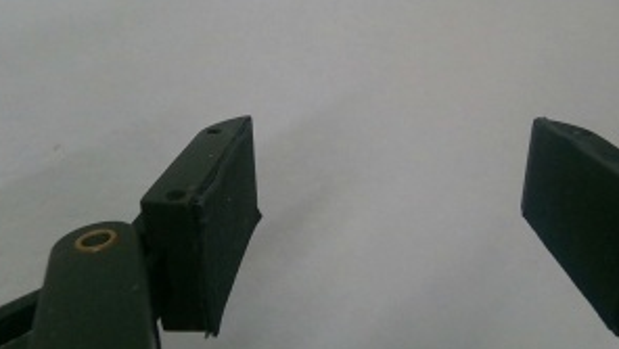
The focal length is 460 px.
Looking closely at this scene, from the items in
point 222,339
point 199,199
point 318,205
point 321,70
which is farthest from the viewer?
point 321,70

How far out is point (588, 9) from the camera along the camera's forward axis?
0.835 feet

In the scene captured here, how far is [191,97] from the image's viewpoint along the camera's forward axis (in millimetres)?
160

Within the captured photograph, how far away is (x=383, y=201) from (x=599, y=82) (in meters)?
0.157

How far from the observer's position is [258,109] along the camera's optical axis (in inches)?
6.51

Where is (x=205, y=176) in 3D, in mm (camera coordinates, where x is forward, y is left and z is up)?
(79, 17, 0)

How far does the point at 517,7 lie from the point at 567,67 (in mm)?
43

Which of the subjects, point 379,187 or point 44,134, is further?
point 379,187

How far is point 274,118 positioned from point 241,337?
0.074m

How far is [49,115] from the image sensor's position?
0.471 feet

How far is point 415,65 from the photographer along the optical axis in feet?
0.643

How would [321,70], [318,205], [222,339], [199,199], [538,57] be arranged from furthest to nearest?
[538,57] > [321,70] > [318,205] > [222,339] > [199,199]

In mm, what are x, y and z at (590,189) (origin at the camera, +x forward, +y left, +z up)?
(82, -53, -3)

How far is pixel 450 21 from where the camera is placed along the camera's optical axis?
0.703 ft

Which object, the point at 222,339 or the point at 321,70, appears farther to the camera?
the point at 321,70

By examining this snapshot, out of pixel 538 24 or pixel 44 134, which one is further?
pixel 538 24

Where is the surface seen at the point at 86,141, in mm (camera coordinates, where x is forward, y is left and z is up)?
(144, 68, 11)

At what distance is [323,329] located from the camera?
5.65 inches

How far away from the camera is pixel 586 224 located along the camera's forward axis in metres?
0.083

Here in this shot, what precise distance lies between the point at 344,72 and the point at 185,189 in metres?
0.122

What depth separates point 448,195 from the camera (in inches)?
6.90

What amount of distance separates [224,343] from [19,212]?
0.067 meters

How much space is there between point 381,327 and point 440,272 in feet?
0.100
